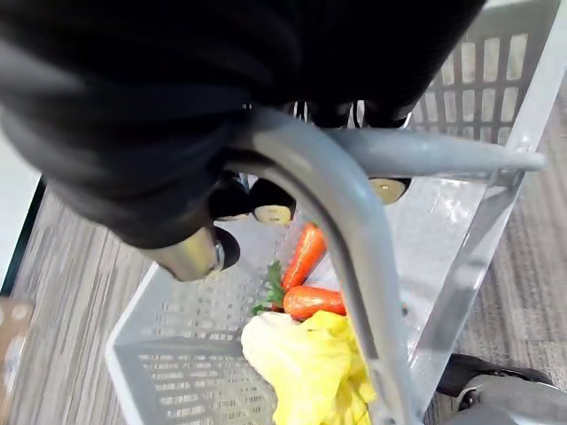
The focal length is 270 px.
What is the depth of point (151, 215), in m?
0.060
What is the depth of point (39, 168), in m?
0.048
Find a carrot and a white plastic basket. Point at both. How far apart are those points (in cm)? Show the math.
Carrot: pixel (310, 250), depth ≈ 36.4 cm
White plastic basket: pixel (180, 372), depth ≈ 28.7 cm
Difference in the image plane ≈ 19.4 cm
Depth difference = 36.4 − 28.7 = 7.7 cm
Total distance = √(difference in the image plane² + depth difference²) = √(19.4² + 7.7²) = 20.9 cm
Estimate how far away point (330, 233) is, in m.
0.065
